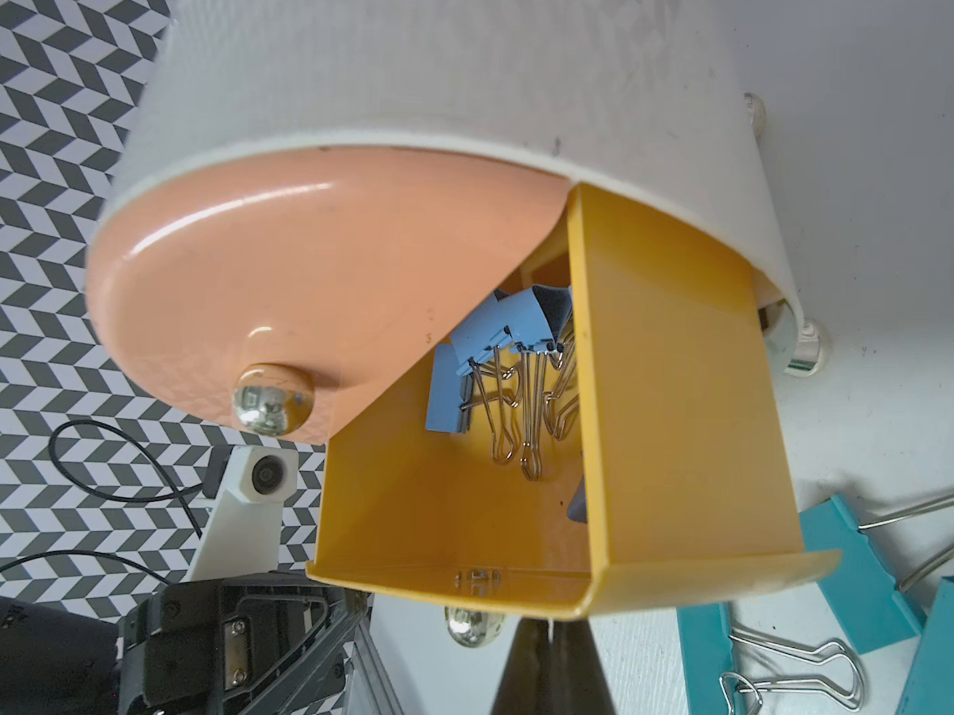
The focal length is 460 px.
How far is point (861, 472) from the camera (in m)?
0.180
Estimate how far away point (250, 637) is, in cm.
22.4
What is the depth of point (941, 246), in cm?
17.1
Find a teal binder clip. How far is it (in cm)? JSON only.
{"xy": [879, 615], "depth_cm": 16.3}
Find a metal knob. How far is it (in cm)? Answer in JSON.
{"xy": [272, 392], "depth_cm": 11.8}
